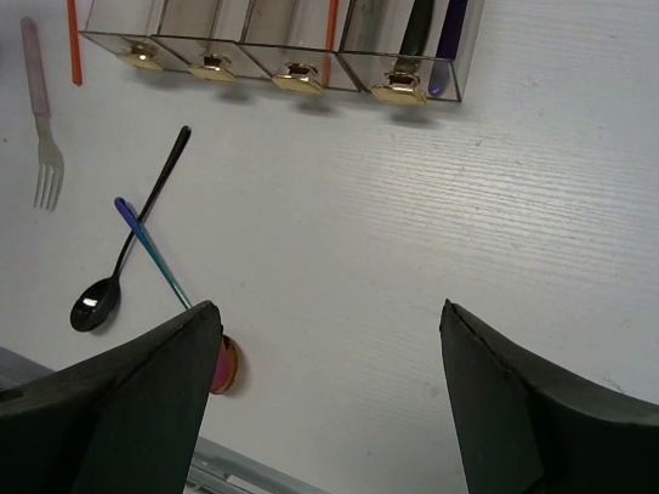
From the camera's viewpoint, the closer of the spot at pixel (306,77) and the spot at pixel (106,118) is the spot at pixel (306,77).
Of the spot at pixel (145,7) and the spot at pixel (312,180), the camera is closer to the spot at pixel (312,180).
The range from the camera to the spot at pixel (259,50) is 35.5 centimeters.
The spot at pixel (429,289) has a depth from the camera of 34.8 centimeters.
